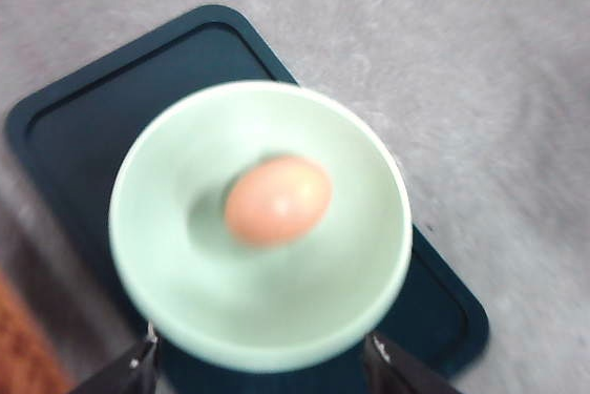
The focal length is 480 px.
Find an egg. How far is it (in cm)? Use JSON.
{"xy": [280, 198], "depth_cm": 26.5}
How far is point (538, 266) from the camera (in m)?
0.290
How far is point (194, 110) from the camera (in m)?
0.240
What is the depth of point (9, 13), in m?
0.303
